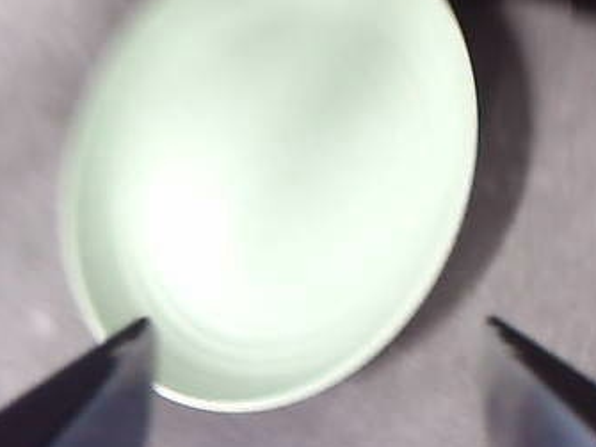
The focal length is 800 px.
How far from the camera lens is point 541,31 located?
293 millimetres

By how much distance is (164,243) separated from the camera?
14.42 inches

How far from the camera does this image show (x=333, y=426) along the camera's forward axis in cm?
30.7

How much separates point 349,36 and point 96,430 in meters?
0.26

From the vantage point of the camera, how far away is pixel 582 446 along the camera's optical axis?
9.4 centimetres

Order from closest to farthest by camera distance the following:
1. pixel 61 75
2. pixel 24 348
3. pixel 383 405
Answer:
pixel 383 405, pixel 24 348, pixel 61 75

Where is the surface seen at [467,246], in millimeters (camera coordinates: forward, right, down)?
(292, 62, 8)

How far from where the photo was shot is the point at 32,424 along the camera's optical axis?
0.10 meters

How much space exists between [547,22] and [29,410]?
250 mm

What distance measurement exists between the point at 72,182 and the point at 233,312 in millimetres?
101

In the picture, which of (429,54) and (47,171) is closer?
(429,54)

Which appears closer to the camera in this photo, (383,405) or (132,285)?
(383,405)

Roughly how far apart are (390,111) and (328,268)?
0.07m

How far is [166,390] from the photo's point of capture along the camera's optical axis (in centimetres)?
31.1

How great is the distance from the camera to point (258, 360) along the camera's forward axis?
31.4 cm

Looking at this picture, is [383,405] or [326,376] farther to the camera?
[383,405]

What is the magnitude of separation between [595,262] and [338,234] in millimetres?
100

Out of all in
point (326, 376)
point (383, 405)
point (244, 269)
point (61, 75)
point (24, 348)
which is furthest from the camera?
point (61, 75)

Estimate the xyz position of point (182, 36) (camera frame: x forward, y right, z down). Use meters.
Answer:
(0.377, -0.055, -0.088)

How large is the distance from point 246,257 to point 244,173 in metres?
0.04

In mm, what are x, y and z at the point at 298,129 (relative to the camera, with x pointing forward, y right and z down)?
(343, 0, -41)

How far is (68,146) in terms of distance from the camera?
0.43m

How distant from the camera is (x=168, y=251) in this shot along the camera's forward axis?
14.34 inches
